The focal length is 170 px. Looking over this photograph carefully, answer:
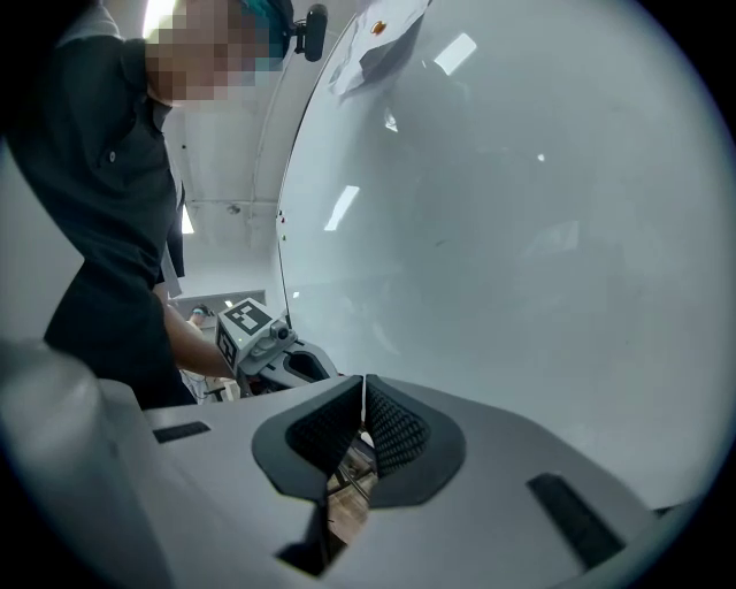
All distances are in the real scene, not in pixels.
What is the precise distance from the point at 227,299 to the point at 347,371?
4170 millimetres

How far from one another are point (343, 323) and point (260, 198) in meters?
2.751

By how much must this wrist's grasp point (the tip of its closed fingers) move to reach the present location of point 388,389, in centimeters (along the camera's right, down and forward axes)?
(1.8, -0.1, -2.1)

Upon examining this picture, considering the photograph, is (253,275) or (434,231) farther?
(253,275)

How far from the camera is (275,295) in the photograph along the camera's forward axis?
3510mm

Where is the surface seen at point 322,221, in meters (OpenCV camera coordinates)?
(-0.091, -0.142, 0.324)

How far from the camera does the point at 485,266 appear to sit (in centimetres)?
10.5

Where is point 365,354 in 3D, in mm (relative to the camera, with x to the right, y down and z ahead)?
(-5, 95, 257)

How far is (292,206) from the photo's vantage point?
0.539 meters

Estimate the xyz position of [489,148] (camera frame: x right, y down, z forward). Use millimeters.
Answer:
(82, -97, 82)

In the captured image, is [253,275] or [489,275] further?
[253,275]

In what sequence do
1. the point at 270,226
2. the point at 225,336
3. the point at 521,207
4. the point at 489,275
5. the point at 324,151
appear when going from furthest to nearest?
1. the point at 270,226
2. the point at 324,151
3. the point at 225,336
4. the point at 489,275
5. the point at 521,207

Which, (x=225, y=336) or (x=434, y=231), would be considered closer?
(x=434, y=231)

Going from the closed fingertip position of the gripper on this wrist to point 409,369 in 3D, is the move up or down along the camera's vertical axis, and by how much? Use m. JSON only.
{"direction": "down", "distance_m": 0.032}

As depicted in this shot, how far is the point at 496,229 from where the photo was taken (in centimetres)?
9.4

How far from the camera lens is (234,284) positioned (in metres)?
3.053

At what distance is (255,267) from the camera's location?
3.312m

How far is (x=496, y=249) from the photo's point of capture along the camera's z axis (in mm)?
97

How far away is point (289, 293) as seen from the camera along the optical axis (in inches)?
29.27

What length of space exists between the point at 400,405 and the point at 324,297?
12.38 inches

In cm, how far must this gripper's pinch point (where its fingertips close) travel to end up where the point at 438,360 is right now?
8.3

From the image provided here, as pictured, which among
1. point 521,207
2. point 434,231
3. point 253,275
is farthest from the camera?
point 253,275

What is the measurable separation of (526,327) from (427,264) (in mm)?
90

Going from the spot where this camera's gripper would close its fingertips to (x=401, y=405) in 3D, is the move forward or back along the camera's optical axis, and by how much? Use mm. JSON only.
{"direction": "back", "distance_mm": 36}

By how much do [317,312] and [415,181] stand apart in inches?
14.38

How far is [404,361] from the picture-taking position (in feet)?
0.611

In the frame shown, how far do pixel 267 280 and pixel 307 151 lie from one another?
12.085 feet
